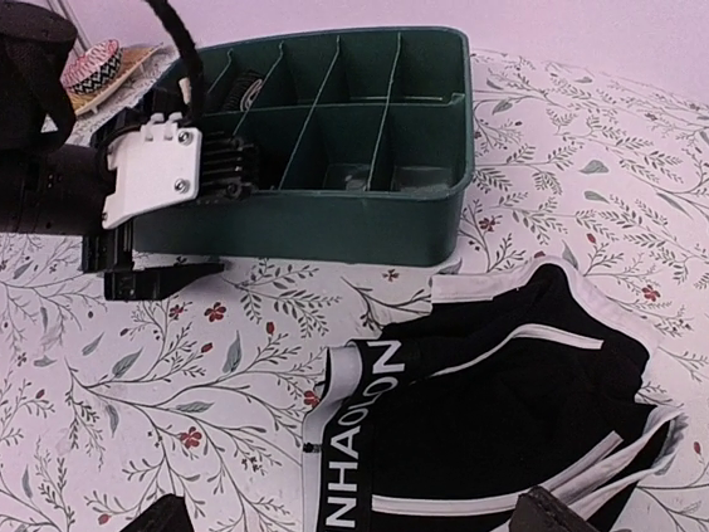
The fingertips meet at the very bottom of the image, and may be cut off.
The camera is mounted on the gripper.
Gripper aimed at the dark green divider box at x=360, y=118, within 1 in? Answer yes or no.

no

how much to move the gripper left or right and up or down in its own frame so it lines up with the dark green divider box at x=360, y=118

right by 0.4 in; up by 3.2 in

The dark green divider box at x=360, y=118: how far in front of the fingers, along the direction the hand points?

roughly 11.0 in

